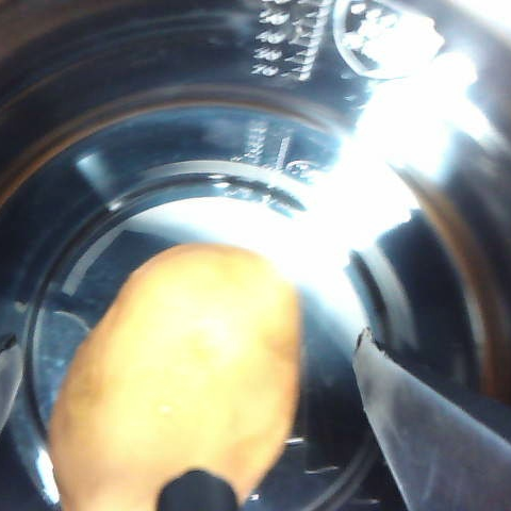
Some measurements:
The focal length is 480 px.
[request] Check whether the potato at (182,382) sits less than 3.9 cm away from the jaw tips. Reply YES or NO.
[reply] YES
